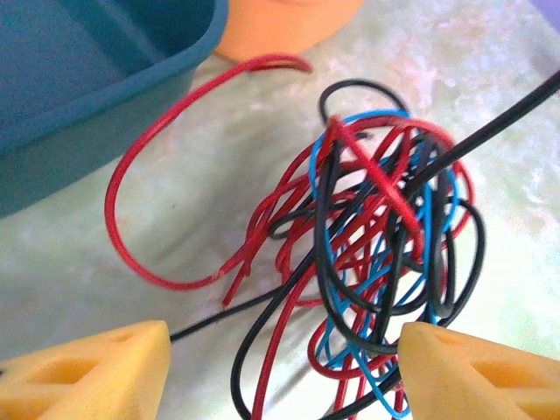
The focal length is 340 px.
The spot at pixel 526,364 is 112mm above the tabletop.
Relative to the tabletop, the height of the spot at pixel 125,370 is 85mm.
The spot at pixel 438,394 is 100mm above the tabletop.
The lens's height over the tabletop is 164mm.
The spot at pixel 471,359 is 107mm above the tabletop.
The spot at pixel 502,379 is 108mm above the tabletop.
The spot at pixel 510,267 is 0mm above the tabletop.
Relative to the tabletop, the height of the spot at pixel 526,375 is 112mm.
